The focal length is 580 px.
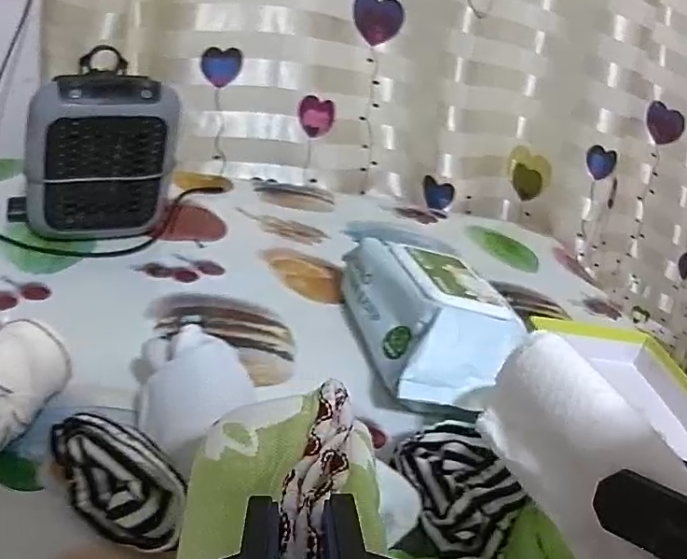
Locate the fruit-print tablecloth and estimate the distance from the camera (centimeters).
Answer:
[110,290], 38.6 centimeters

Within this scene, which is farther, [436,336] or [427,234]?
[427,234]

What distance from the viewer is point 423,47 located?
65.4cm

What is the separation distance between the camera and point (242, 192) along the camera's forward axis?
60.6 cm

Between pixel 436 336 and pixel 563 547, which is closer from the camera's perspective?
pixel 563 547

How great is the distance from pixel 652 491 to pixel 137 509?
0.195 meters

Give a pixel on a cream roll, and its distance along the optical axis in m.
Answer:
(3, 388), 0.229 m

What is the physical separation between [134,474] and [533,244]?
0.590 m

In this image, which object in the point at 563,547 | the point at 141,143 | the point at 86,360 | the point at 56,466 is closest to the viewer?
the point at 563,547

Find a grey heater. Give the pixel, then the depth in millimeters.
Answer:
(101, 169), 401 millimeters

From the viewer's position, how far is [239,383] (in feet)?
0.900

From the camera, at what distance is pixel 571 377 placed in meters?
0.176

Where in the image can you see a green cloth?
(221, 492)

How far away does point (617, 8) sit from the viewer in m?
0.607

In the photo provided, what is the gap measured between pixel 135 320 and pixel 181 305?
0.038m

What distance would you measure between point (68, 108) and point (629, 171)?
751mm

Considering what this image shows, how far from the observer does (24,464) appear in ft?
0.785

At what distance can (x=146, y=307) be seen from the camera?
379 mm

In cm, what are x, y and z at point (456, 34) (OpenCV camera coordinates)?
(13.5, -29.1, 62.9)

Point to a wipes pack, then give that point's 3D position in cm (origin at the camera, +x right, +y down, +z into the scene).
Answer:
[418, 318], at (4.6, 2.4, 35.2)

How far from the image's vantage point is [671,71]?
0.706m

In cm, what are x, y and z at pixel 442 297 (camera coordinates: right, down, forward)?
(6.0, 1.0, 34.6)
